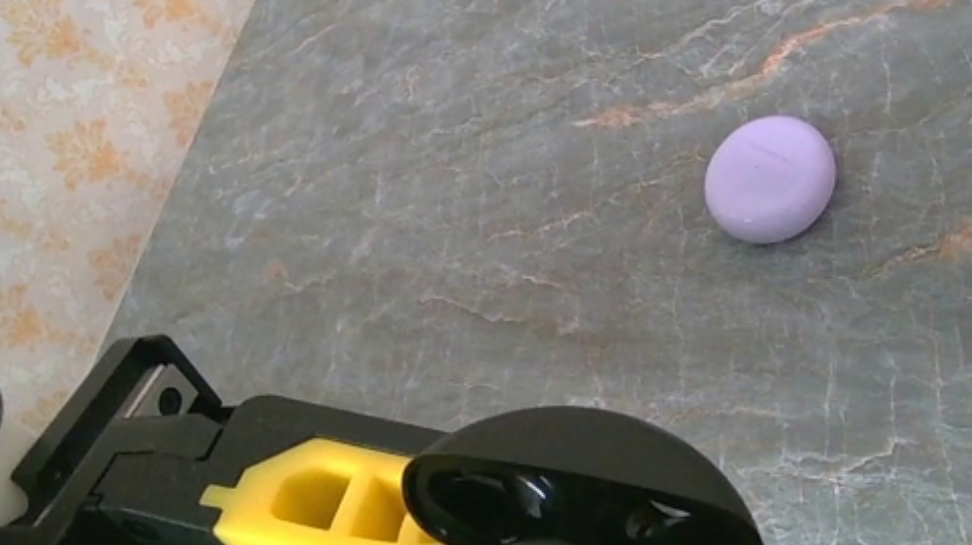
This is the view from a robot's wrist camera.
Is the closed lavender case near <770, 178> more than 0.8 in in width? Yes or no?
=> Yes.
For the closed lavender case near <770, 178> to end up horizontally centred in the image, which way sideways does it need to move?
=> left
